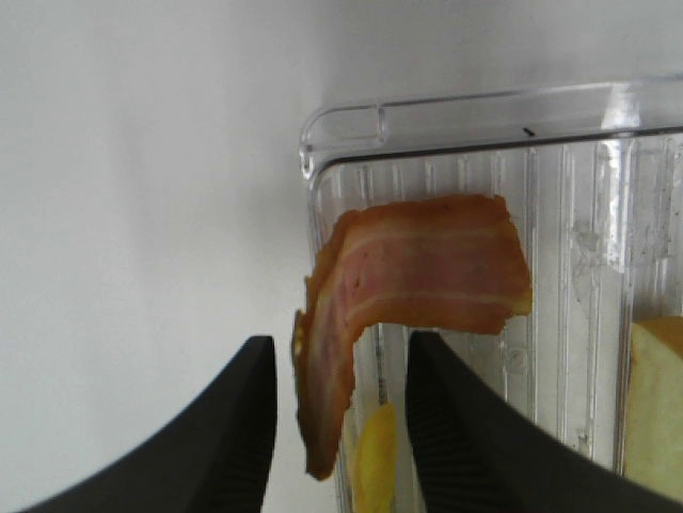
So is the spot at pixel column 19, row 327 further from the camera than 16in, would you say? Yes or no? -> no
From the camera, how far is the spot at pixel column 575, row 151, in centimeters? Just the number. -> 17.8
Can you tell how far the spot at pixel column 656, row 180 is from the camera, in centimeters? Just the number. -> 18.1
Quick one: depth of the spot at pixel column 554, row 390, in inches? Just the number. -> 7.9
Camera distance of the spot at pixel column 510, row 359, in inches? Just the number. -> 7.7
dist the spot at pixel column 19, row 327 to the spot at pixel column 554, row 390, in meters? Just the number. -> 0.198
